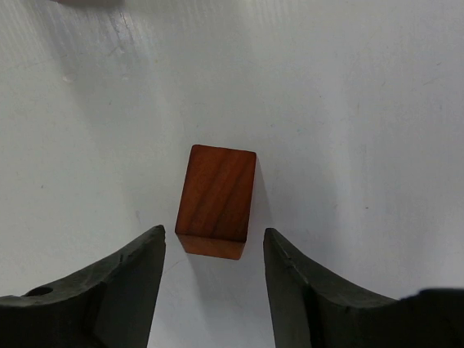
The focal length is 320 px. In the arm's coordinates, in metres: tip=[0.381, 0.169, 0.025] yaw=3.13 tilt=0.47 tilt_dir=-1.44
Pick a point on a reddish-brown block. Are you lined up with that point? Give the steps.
Reddish-brown block: pixel (217, 196)
Spot straight below the gripper: (213, 234)
Offset right in the image: about 0.003 m
Offset up in the image: about 0.020 m
Image right, in the arm's axes = (cos(yaw), sin(yaw)) = (cos(3.13), sin(3.13)) = (-1.000, 0.012)
Image up, in the arm's axes = (-sin(yaw), cos(yaw)) = (-0.012, -1.000)
Move = offset right * image right + offset up * image up = 0.003 * (-1.000, 0.012) + 0.020 * (-0.012, -1.000) = (-0.003, -0.020) m
Target = tip + move = (0.381, 0.169) + (-0.003, -0.020) = (0.378, 0.149) m
Length of the move = sqrt((-0.003)^2 + (-0.020)^2) = 0.02022 m
Lined up (within 0.02 m)? 0.02022 >= 0.02, so no
